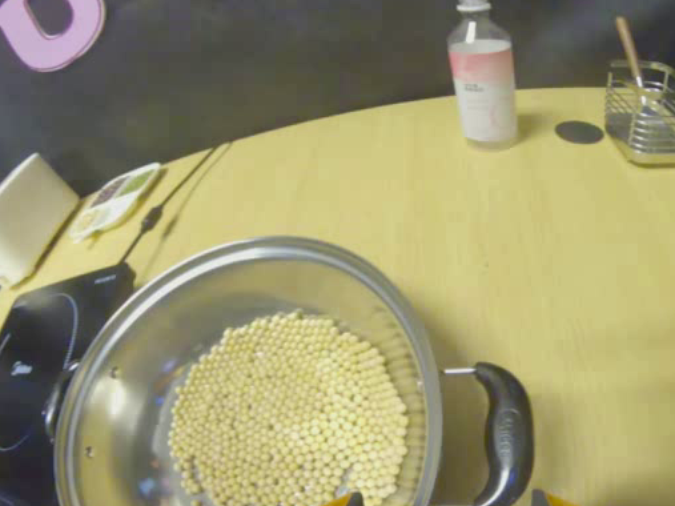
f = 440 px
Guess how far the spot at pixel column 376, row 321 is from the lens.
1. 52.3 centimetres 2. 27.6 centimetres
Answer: 2. 27.6 centimetres
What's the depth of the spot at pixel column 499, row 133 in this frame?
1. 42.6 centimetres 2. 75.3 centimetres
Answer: 1. 42.6 centimetres
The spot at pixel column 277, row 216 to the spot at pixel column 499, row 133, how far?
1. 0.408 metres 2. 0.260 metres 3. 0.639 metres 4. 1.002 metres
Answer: 2. 0.260 metres
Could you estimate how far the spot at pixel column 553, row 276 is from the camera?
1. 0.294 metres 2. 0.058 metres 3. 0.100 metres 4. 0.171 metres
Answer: 1. 0.294 metres
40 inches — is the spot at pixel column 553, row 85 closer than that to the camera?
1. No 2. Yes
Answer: 2. Yes
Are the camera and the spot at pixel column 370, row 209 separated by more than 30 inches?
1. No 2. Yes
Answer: 1. No
